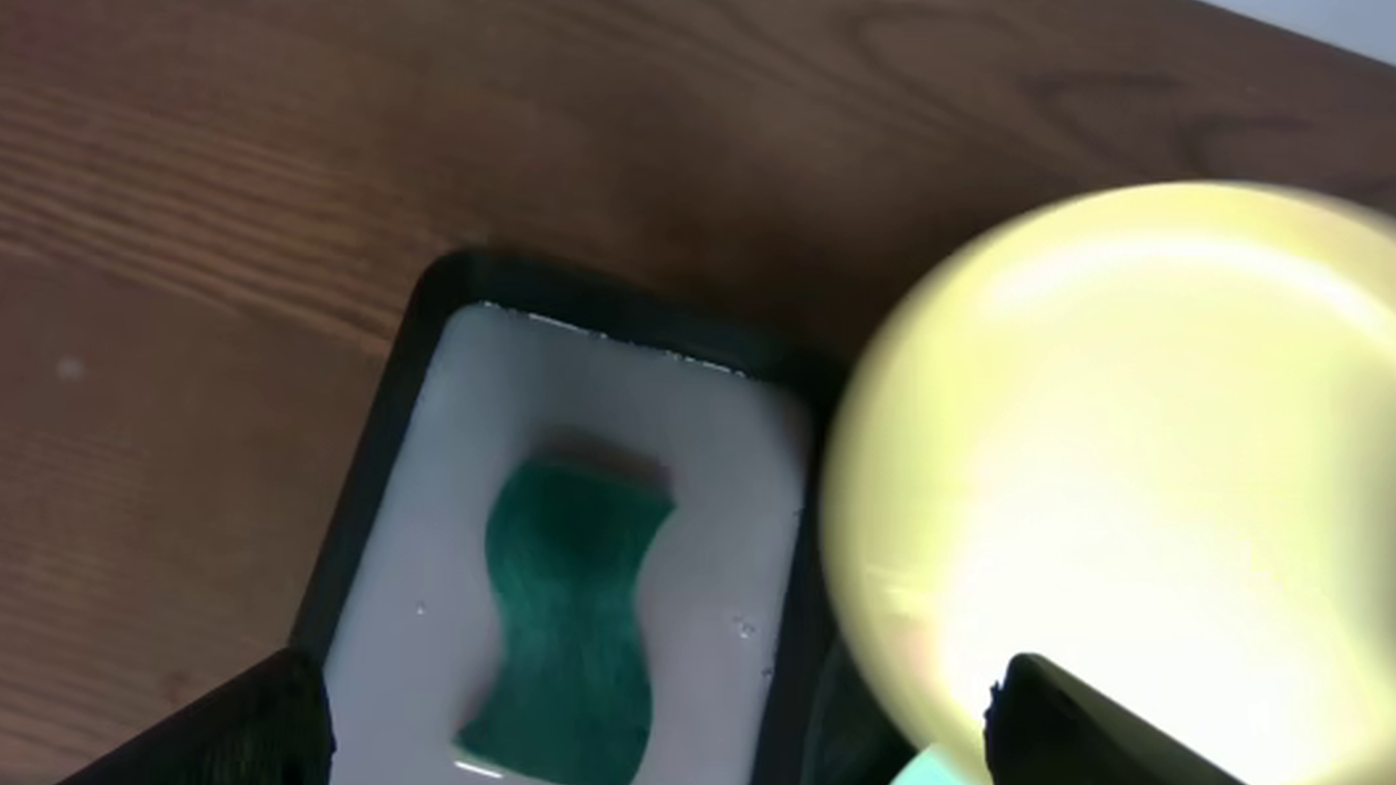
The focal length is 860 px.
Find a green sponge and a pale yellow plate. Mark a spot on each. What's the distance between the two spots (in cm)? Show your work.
Green sponge: pixel (559, 730), depth ≈ 30.5 cm
Pale yellow plate: pixel (1162, 483), depth ≈ 24.0 cm
Offset across the image ≈ 20.2 cm
Depth offset = 30.5 - 24.0 = 6.5 cm
Total distance = √(offset across the image² + depth offset²) = √(20.2² + 6.5²) = 21.2 cm
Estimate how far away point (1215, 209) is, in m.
0.234
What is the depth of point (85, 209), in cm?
36.5
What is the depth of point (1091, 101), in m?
0.469
